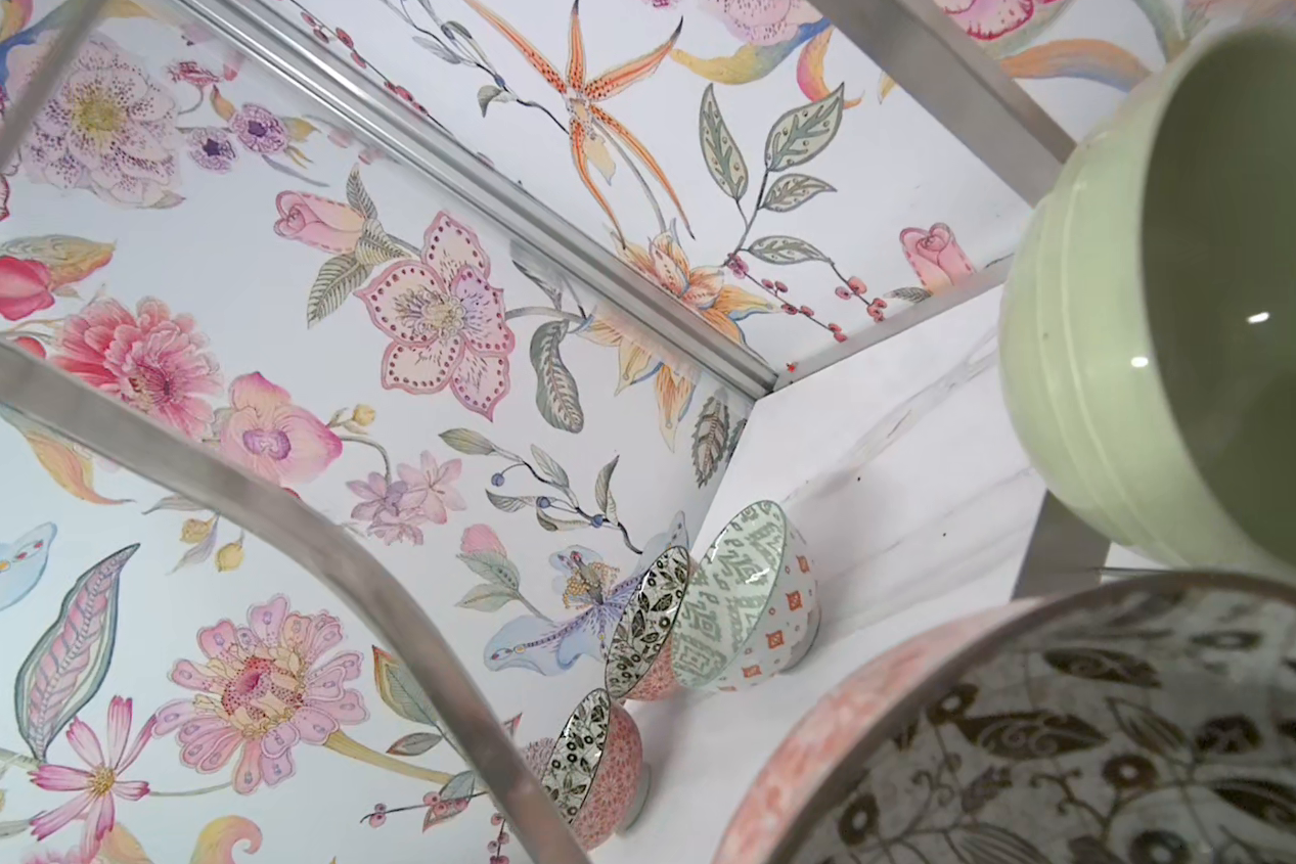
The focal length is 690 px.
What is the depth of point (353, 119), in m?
0.611
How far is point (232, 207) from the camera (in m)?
0.587
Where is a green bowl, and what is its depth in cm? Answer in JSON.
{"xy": [1171, 405], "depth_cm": 12.9}
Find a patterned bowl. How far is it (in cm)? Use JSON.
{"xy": [755, 644], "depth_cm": 37.0}
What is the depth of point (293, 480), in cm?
60.1
